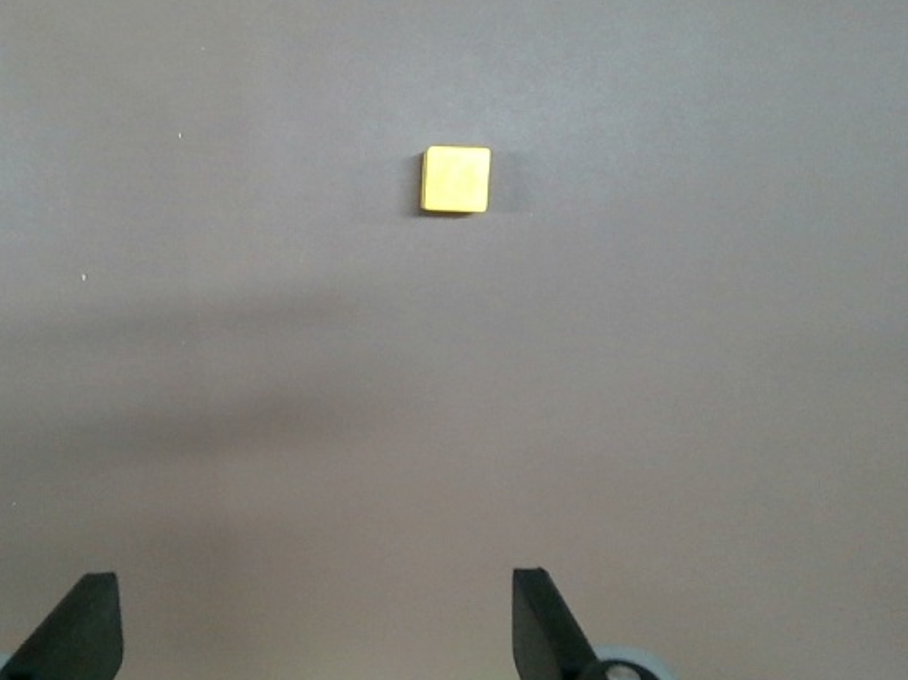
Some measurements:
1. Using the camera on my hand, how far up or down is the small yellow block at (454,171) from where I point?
up: 151 mm
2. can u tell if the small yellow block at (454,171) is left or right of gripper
right
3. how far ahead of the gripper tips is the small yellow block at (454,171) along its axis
396 mm
